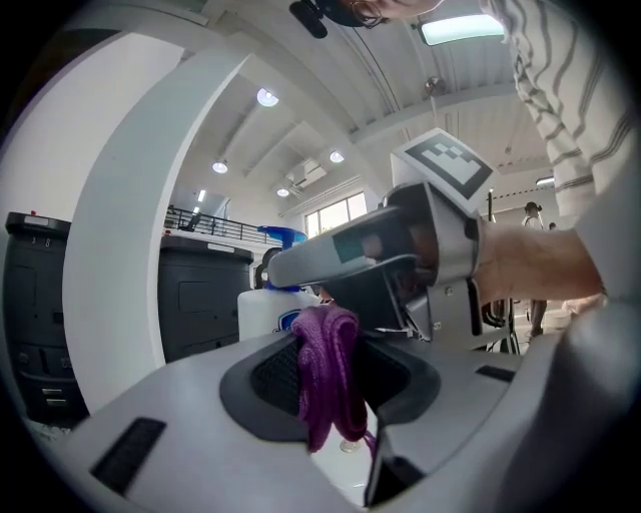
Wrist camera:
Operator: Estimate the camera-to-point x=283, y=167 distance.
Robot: 17.7 feet
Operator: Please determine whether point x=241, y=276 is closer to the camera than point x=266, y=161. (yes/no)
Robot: Yes
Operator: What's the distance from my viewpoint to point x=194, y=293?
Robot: 1.6 feet
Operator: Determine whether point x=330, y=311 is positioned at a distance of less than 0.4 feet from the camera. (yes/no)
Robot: Yes
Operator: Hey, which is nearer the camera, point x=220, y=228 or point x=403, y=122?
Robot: Point x=403, y=122
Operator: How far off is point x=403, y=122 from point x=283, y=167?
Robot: 17.0 feet
